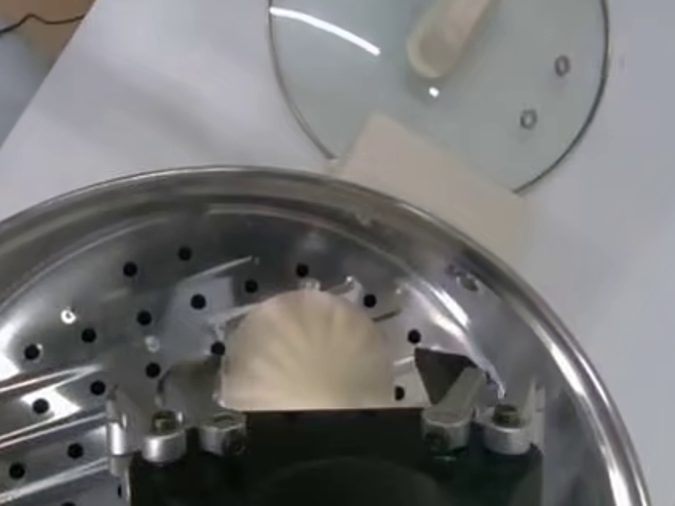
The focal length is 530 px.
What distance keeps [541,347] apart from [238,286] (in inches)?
5.03

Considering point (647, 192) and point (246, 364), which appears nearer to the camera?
point (246, 364)

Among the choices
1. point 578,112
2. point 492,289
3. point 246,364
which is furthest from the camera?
point 578,112

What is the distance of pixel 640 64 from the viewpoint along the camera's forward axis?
44.2 centimetres

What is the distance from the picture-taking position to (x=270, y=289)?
24.0cm

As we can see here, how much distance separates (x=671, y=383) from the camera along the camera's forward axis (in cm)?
43.7

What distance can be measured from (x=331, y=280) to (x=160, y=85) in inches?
8.84

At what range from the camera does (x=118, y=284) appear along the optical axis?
0.226 meters

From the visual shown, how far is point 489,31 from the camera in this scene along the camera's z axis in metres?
0.417

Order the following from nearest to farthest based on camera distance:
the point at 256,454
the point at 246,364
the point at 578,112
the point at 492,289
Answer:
1. the point at 256,454
2. the point at 492,289
3. the point at 246,364
4. the point at 578,112

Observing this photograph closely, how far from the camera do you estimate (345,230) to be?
0.242 m

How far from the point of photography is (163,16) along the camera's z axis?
377 mm

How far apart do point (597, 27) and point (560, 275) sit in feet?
0.661

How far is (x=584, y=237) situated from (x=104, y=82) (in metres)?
0.387

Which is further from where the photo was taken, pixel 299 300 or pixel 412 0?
pixel 412 0

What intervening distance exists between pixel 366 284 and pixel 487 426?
0.341 ft

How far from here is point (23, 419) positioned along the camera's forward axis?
8.49 inches

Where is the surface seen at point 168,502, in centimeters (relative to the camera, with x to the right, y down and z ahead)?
(-4.2, 6.1, 12.7)

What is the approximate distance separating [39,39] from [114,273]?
103.6 centimetres

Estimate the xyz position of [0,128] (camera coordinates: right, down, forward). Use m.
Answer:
(-0.549, -0.203, 0.819)

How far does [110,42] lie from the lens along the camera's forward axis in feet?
1.207

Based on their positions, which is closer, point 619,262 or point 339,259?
point 339,259

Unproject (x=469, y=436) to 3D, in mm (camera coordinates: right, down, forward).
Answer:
(39, 54, 156)
